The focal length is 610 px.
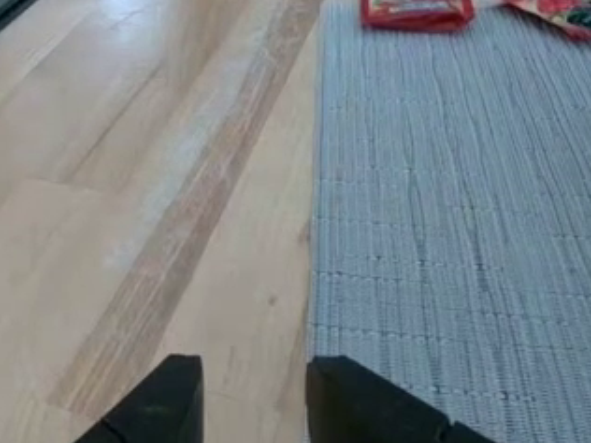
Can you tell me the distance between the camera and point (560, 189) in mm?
282

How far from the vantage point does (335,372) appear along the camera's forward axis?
9.3 centimetres

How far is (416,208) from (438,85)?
9.8 centimetres

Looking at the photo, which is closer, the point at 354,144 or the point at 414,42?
the point at 354,144

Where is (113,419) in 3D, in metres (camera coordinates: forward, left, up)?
(0.071, 0.022, -0.024)

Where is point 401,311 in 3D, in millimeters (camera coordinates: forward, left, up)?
(227, -37, -33)

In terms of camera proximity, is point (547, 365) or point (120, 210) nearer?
point (547, 365)

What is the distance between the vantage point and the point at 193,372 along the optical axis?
91mm

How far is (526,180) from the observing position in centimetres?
28.5

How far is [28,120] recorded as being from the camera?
0.979 ft

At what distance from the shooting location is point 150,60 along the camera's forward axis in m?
0.345

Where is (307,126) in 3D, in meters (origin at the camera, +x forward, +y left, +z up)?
(0.307, -0.005, 0.046)

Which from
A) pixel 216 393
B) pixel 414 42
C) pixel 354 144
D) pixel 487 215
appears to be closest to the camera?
pixel 216 393

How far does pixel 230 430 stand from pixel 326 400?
0.107m

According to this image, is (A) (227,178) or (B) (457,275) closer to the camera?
(B) (457,275)

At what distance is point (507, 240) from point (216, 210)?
11.8cm

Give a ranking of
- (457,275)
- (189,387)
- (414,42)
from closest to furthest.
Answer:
(189,387) → (457,275) → (414,42)

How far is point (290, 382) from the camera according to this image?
0.664 ft

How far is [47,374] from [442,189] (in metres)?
0.180

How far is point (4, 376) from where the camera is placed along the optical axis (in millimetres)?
193

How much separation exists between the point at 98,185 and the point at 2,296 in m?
0.070

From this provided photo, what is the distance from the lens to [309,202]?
266 mm

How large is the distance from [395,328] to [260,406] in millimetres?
58
